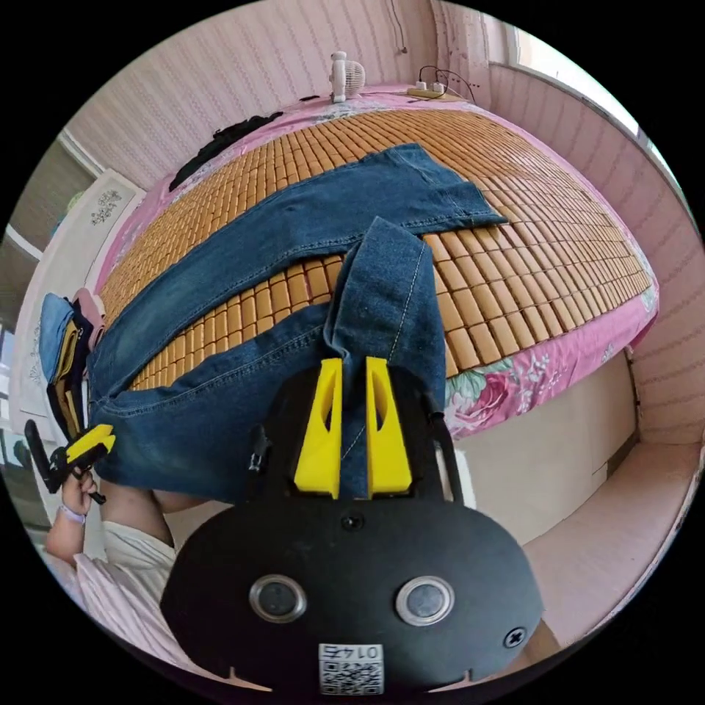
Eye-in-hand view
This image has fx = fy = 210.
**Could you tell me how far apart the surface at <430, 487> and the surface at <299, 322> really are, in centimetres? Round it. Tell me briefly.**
~20 centimeters

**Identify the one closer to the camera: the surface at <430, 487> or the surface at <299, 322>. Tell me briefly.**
The surface at <430, 487> is nearer.

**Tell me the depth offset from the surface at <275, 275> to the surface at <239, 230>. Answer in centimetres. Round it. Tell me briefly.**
Roughly 4 centimeters farther from the camera.

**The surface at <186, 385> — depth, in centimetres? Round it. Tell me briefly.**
24 centimeters, roughly.

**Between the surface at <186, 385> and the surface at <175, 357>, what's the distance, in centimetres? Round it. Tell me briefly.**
Approximately 8 centimeters.

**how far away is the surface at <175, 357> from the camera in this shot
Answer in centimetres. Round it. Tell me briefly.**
Maybe 27 centimeters.

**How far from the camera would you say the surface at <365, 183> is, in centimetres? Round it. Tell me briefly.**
Maybe 26 centimeters.

